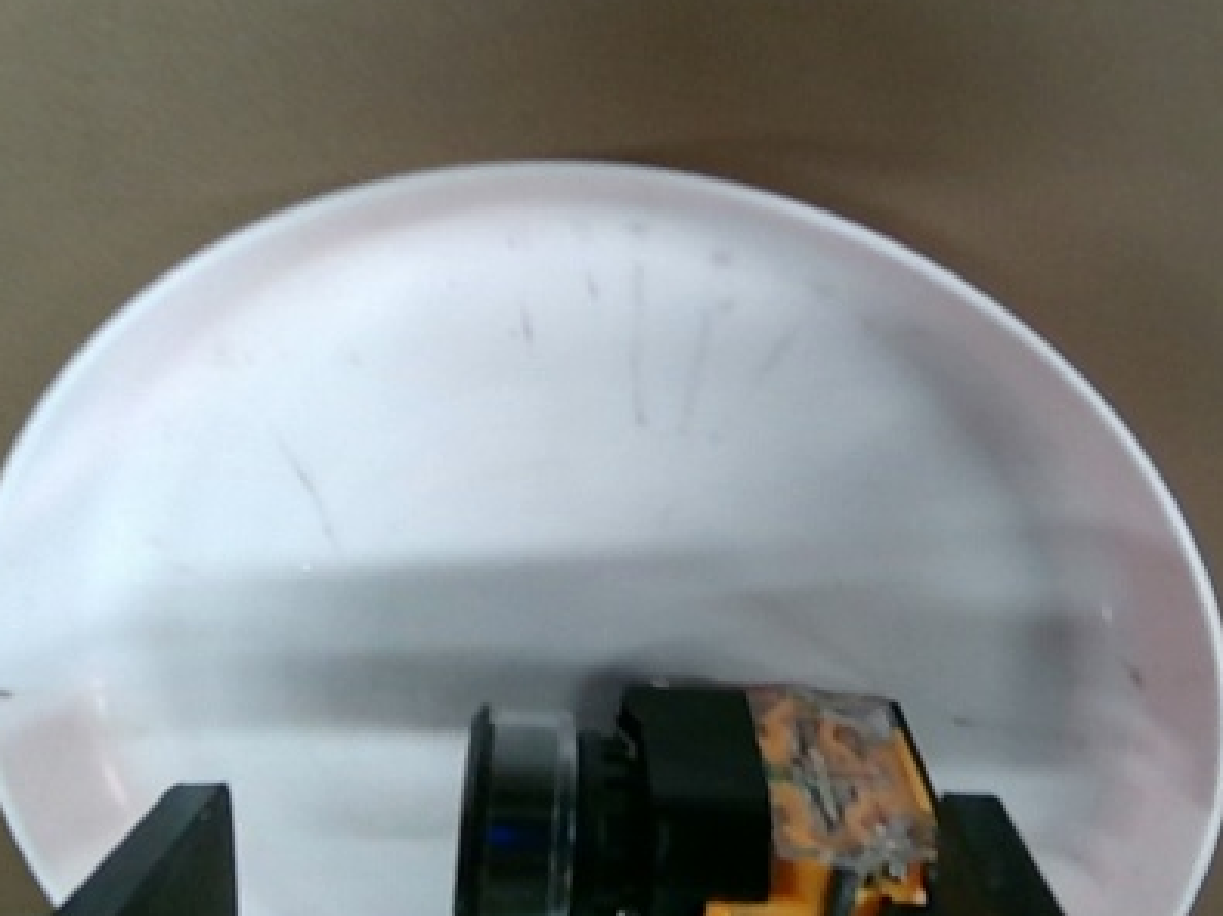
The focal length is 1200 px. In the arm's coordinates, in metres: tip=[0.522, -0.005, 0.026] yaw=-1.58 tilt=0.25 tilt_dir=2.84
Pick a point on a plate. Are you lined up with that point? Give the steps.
Plate: at (515, 434)
Spot straight below the gripper: (597, 822)
Offset right in the image: about -0.014 m
Offset up in the image: about 0.046 m
Image right, in the arm's axes = (cos(yaw), sin(yaw)) = (cos(-1.58), sin(-1.58)) = (-0.009, -1.000)
Image up, in the arm's axes = (-sin(yaw), cos(yaw)) = (1.000, -0.009)
Move = offset right * image right + offset up * image up = -0.014 * (-0.009, -1.000) + 0.046 * (1.000, -0.009) = (0.046, 0.014) m
Target = tip + move = (0.522, -0.005) + (0.046, 0.014) = (0.568, 0.009) m
Length of the move = sqrt(0.046^2 + 0.014^2) = 0.048 m
Lined up (within 0.02 m)? 0.048 >= 0.02, so no
